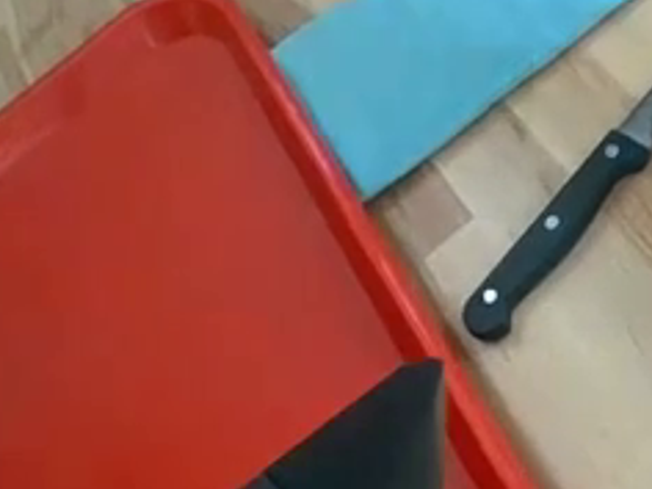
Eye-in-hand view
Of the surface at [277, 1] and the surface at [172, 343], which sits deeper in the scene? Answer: The more distant is the surface at [277, 1].
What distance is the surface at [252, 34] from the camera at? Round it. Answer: 49 centimeters from the camera.
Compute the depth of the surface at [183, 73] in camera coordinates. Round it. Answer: Approximately 53 centimeters.
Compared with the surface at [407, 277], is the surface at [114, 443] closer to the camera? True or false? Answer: False.
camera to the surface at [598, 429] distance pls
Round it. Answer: Approximately 33 centimeters.
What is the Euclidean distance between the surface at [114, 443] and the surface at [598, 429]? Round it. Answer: About 23 centimeters, straight-line.
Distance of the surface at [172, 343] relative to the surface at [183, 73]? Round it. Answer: 17 centimeters
